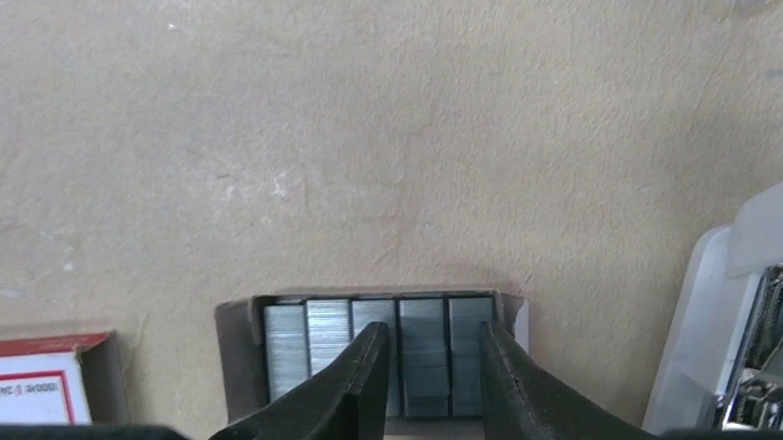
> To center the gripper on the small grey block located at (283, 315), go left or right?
left
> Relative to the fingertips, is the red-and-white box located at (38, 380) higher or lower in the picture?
lower
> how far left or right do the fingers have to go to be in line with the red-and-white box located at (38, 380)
left by 10.9 centimetres
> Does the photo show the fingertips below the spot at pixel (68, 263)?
yes
